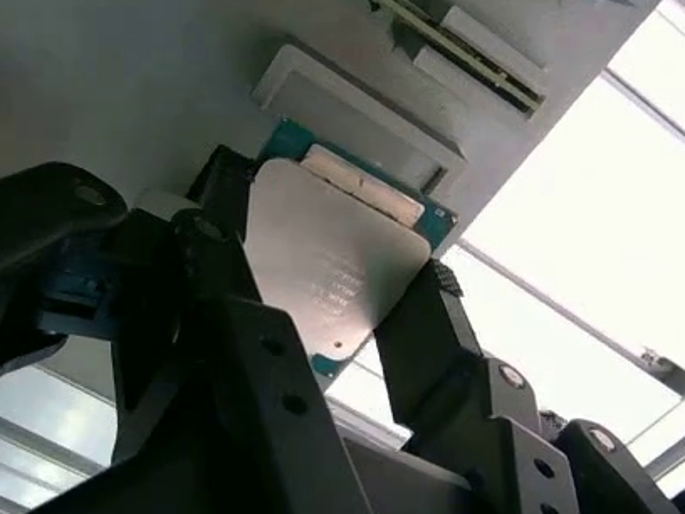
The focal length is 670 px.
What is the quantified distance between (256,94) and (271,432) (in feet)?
0.361

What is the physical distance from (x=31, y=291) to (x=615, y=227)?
0.171 metres

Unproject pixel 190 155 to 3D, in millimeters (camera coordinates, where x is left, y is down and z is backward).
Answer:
(42, -28, -182)

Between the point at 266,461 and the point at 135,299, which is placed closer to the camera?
the point at 266,461

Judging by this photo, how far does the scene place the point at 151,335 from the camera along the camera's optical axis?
0.103 m

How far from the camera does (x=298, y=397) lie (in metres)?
0.081

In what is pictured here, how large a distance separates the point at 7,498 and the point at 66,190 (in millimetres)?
206

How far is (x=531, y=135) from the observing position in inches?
7.26

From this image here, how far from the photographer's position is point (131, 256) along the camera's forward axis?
0.341 feet

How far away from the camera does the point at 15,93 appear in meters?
0.171

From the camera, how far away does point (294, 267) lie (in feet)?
0.484

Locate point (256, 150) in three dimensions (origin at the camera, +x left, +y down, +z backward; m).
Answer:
(0.024, -0.029, -0.183)

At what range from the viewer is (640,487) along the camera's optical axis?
109 mm

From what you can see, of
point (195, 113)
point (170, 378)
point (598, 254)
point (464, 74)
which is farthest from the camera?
point (598, 254)

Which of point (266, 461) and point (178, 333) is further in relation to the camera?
point (178, 333)

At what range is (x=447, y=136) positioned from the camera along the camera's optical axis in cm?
18.3

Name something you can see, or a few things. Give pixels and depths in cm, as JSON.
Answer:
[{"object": "cpu", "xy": [334, 266], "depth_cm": 14.8}]
